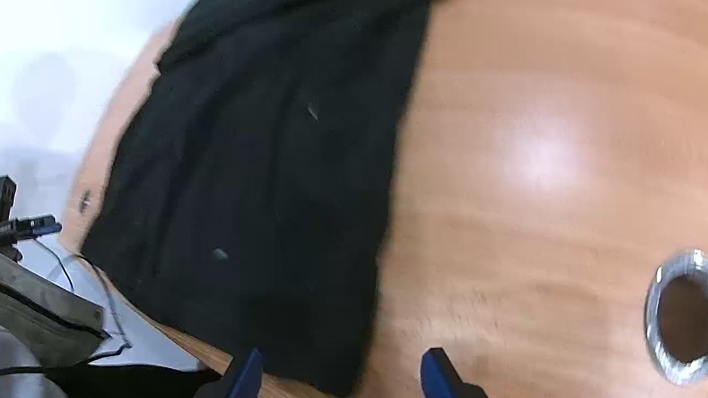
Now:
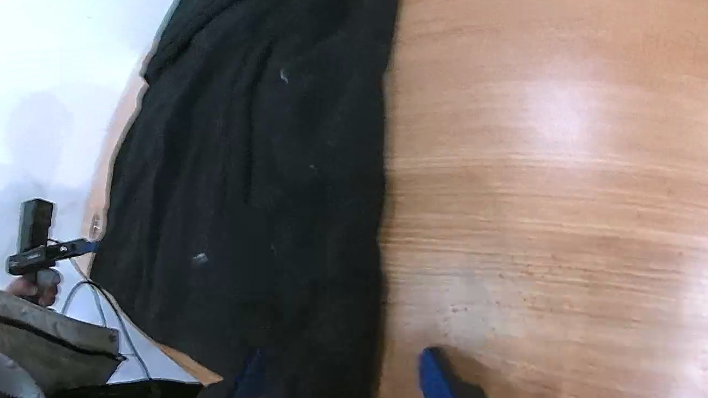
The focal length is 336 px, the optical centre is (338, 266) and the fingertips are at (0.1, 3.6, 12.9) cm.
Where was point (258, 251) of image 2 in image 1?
[274, 256]
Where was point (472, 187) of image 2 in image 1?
[452, 232]
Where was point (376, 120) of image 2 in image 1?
[386, 165]
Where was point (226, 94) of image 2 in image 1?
[253, 111]
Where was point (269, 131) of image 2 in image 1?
[293, 156]
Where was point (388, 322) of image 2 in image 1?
[377, 322]
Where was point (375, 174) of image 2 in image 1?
[380, 212]
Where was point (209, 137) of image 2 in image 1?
[232, 146]
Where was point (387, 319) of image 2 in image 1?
[376, 320]
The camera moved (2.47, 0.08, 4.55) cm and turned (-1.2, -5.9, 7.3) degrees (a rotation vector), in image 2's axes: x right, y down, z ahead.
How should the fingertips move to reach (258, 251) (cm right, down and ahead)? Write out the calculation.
Match in image 1: (274, 256)
Lens distortion: small
Without the rotation = (274, 256) rotated by (1.2, 5.9, -7.3) degrees = (308, 255)
Parallax in x = 308 − 258 = 50 px
Pixels from centre = 308 − 338 = -30 px
Depth = (focal length × move right − pixels from centre × move ahead) ÷ parallax = (336 × 2.47 − (-30) × 4.55) ÷ 50 = (829.92 − (-136.5)) ÷ 50 = 966.42 ÷ 50 = 19.3 cm
Right of the camera = (x − centre x) × depth ÷ focal length = (258 − 338) × 19.3 ÷ 336 = -4.6 cm
Down from the camera = (y − centre y) × depth ÷ focal length = (251 − 266) × 19.3 ÷ 336 = -0.9 cm
Offset = (right, down, depth) − fingertips = (-4.6, -0.9, 19.3) − (0.1, 3.6, 12.9) = (-4.7, -4.5, 6.4) cm
Would the fingertips close on that exact spot? no
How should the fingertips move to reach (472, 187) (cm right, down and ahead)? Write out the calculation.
Match in image 1: (452, 232)
Lens distortion: too large to triangulate
Depth by eye ≈ 13.1 cm
Right of the camera ≈ 5.7 cm
Down from the camera ≈ -3.3 cm
Offset = (right, down, depth) − fingertips = (5.7, -3.3, 13.1) − (0.1, 3.6, 12.9) = (5.6, -6.9, 0.2) cm
Would the fingertips close on that exact spot? no
